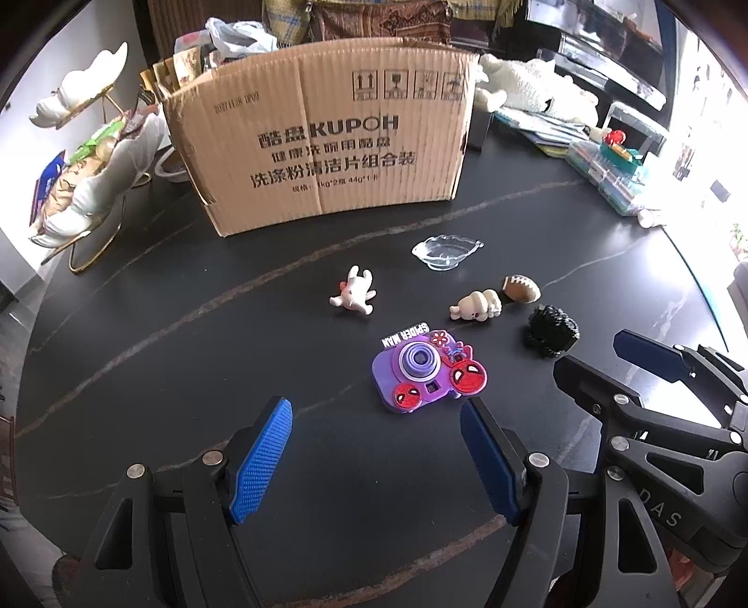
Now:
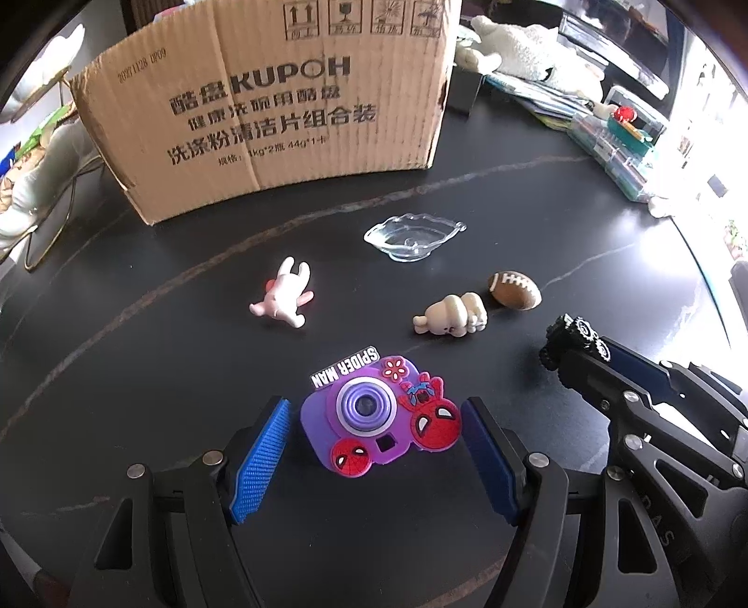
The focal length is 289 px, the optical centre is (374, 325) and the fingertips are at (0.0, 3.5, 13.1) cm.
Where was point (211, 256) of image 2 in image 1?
[286, 264]
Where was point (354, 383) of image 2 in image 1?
[412, 343]
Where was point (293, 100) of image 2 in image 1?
[356, 146]
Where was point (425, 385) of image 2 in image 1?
[459, 350]
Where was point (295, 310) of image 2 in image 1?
[364, 302]
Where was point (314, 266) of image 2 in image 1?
[374, 272]
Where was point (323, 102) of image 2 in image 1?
[377, 148]
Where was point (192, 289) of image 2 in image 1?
[270, 288]
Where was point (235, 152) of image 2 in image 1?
[306, 183]
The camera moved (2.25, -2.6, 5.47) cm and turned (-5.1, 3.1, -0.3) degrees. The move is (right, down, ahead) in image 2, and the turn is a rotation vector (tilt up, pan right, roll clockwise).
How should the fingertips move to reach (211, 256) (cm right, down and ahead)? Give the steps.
Same point in image 1: (286, 264)
Lens distortion: too large to triangulate
Depth ≈ 16.6 cm
Right of the camera ≈ -10.9 cm
Down from the camera ≈ -4.5 cm
Offset = (right, down, depth) − fingertips = (-10.9, -4.5, 16.6) − (0.0, 3.5, 13.1) = (-10.9, -8.0, 3.5) cm
If I closed now, would that point be between the fingertips? no
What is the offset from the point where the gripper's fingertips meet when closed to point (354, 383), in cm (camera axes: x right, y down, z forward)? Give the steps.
Same point in image 1: (412, 343)
Lens distortion: small
With the camera's turn undone = (412, 343) rotated by (5.1, -3.1, 0.3) degrees = (396, 317)
Parallax in y = 317 − 383 = -66 px
Pixels from centre = 317 − 325 = -8 px
Depth = (focal length × move down − pixels from centre × move ahead) / parallax = (289 × (-2.6) − (-8) × 5.47) / (-66) = (-751.4 − (-43.76)) / (-66) = -707.64 / (-66) = 10.7 cm
Right of the camera = (x − centre x) × depth / focal length = (354 − 374) × 10.7 / 289 = -0.7 cm
Down from the camera = (y − centre y) × depth / focal length = (383 − 325) × 10.7 / 289 = 2.1 cm
Offset = (right, down, depth) − fingertips = (-0.7, 2.1, 10.7) − (0.0, 3.5, 13.1) = (-0.7, -1.4, -2.4) cm
If I closed now, would that point be between the fingertips? no
